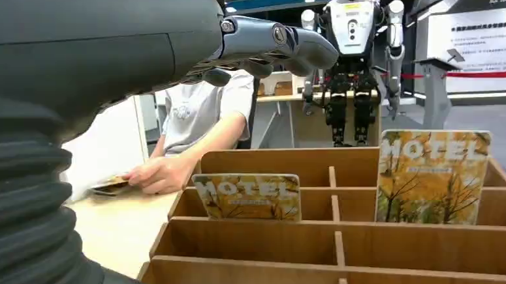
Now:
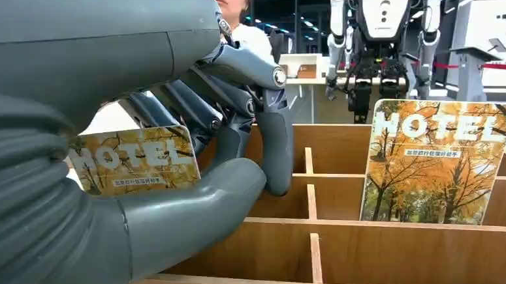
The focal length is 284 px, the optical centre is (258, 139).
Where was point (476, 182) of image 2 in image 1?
[466, 192]
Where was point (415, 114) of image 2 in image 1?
[413, 141]
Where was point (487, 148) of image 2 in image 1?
[472, 165]
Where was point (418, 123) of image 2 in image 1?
[415, 147]
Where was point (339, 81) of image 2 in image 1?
[315, 96]
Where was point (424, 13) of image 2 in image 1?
[388, 30]
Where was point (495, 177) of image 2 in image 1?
[481, 188]
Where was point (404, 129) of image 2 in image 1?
[405, 152]
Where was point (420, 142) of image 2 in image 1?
[419, 161]
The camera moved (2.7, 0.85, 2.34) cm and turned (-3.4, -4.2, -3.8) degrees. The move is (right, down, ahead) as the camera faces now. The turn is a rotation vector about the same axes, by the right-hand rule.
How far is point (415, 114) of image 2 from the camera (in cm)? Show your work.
Match in image 1: (413, 141)
Lens distortion: small
With the camera's turn undone = (413, 141) rotated by (3.4, 4.2, 3.8) degrees = (441, 135)
Disparity in x = 441 − 415 = 26 px
Pixels from centre = 441 − 258 = 183 px
Depth = (focal length × move right − pixels from centre × move ahead) / disparity = (284 × 2.7 − 183 × 2.34) / 26 = (766.8 − 428.22) / 26 = 338.58 / 26 = 13.0 cm
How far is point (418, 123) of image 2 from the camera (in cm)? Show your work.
Match in image 1: (415, 147)
Lens distortion: small
With the camera's turn undone = (415, 147) rotated by (3.4, 4.2, 3.8) degrees = (443, 142)
Disparity in x = 443 − 418 = 25 px
Pixels from centre = 443 − 258 = 185 px
Depth = (focal length × move right − pixels from centre × move ahead) / disparity = (284 × 2.7 − 185 × 2.34) / 25 = (766.8 − 432.9) / 25 = 333.9 / 25 = 13.4 cm
